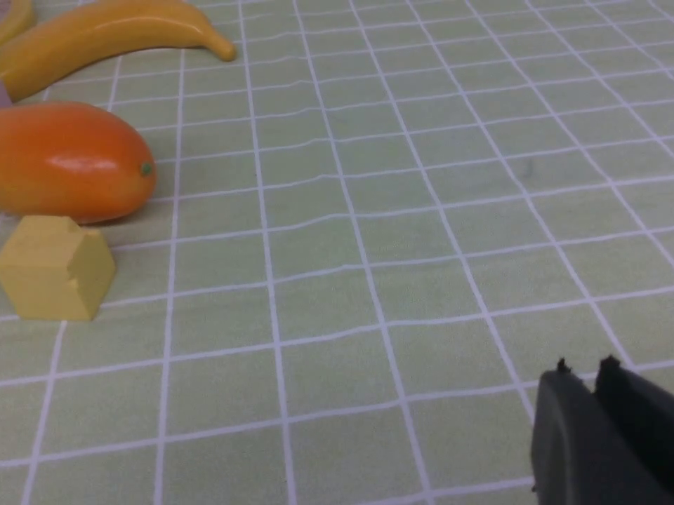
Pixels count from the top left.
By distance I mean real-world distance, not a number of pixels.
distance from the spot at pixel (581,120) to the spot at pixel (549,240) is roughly 12 cm
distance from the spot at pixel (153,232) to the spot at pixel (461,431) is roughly 19 cm
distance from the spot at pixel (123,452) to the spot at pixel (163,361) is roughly 4 cm
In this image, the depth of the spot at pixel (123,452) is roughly 25 cm.
